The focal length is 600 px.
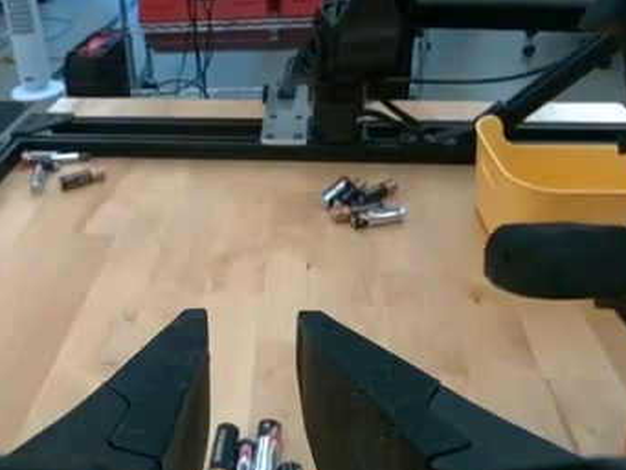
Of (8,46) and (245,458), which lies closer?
(245,458)

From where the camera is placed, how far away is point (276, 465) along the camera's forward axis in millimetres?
338

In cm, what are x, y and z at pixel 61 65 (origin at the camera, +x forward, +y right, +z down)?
(318.7, -142.3, -96.9)

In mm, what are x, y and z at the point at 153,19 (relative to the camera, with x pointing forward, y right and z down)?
(2479, -686, -931)

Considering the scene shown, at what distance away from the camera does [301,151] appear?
2.167ft

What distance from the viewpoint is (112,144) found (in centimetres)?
65.7

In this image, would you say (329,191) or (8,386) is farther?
(329,191)

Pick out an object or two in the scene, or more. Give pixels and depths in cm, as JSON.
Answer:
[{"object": "mid-table batteries", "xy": [245, 465], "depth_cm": 33.6}]

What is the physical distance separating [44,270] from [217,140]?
259 millimetres

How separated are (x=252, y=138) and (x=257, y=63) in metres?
2.017

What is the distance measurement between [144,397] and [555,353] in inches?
16.43

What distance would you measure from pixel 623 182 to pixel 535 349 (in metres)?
0.247

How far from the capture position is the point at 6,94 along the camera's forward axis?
10.298 ft

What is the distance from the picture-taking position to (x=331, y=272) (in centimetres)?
50.3

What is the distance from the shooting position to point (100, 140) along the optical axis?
0.661m

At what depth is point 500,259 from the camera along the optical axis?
0.274 m

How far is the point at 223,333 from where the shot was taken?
0.434 meters

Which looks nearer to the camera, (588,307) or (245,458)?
(245,458)
